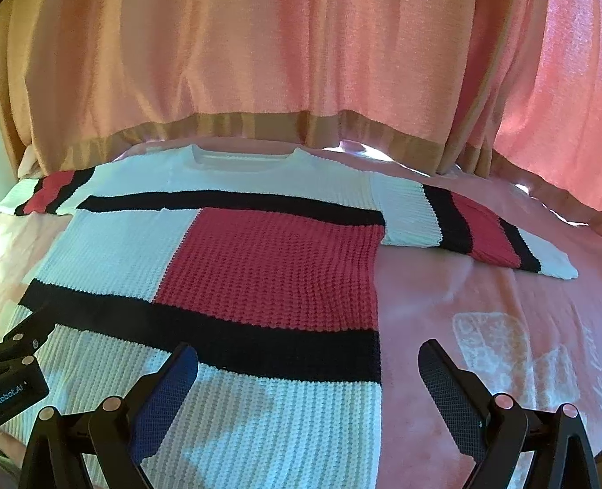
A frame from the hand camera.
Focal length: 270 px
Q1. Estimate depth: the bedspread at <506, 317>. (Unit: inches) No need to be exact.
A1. The bedspread at <506, 317> sits about 9 in away.

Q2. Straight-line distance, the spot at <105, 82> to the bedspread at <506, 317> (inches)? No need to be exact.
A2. It's about 29 in.

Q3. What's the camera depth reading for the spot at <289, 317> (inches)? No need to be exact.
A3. Roughly 9 in.

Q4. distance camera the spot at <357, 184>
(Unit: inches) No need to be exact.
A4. That's 16 in.

